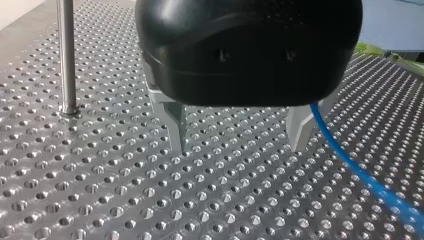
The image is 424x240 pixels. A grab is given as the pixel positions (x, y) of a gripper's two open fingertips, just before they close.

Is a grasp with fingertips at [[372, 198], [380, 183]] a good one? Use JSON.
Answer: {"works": true}

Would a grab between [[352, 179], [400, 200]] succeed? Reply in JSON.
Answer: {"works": false, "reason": "too_narrow"}

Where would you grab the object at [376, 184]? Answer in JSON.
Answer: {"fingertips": [[368, 200], [382, 180]]}

